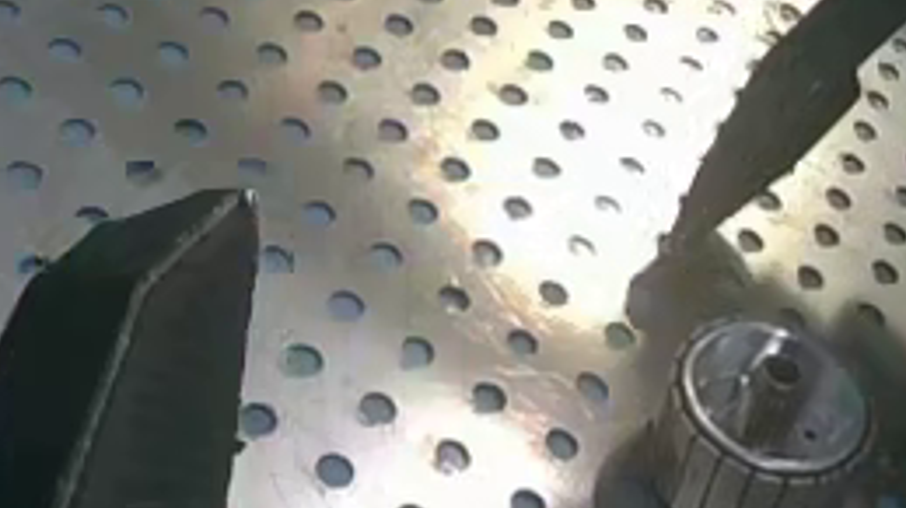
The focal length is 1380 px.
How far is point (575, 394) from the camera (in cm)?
24.9
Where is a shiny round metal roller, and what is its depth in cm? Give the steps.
Pixel: (767, 422)
Edges: (670, 393), (842, 479)
Size in pixels = √((842 − 670)² + (479 − 393)²) = 192 px
Actual size ≈ 3.2 cm
Depth = focal length × actual size / size in pixels = 1380 × 3.2 / 192 = 23.0 cm
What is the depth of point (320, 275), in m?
0.248
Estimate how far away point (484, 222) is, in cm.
27.2
